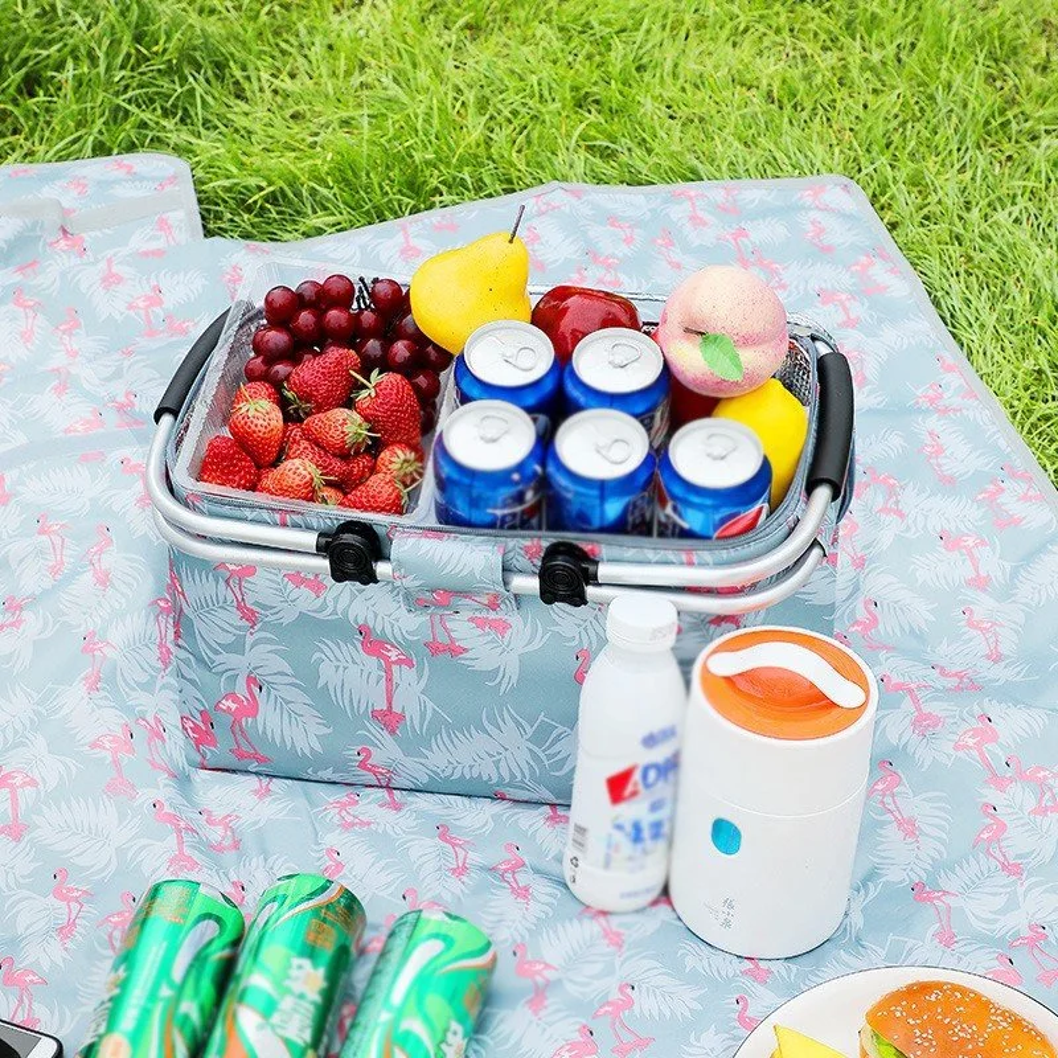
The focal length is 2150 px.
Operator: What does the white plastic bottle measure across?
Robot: That'd be about 6 cm.
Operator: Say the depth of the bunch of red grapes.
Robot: Roughly 137 cm from the viewpoint.
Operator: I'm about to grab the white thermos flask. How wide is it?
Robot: About 11 cm.
